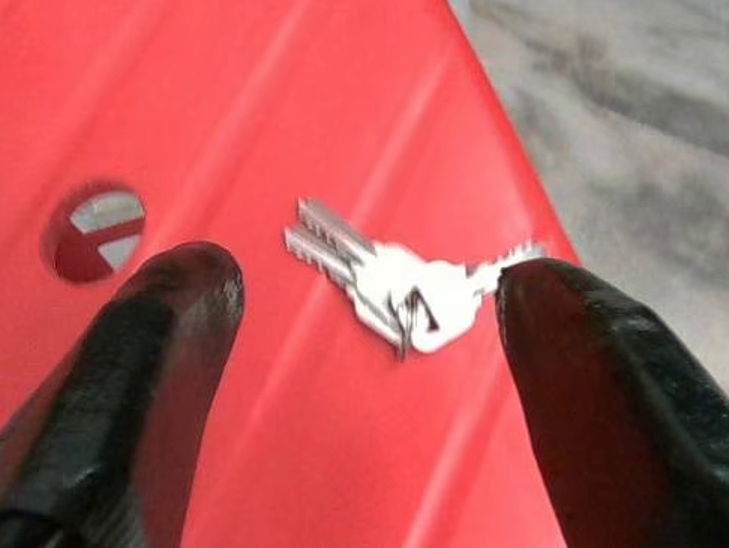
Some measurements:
The camera sees the red stool at <29, 99> at a depth of 18 centimetres.
The distance from the camera to pixel <230, 63> is 19 centimetres.
The keys at <395, 290> lies at roughly 16 centimetres from the camera.
Of pixel <314, 72> and pixel <221, 340>, the camera is farther from pixel <314, 72>.
Measured in 3D, the distance from the keys at <395, 290> to the red stool at <29, 99> is 13 centimetres.
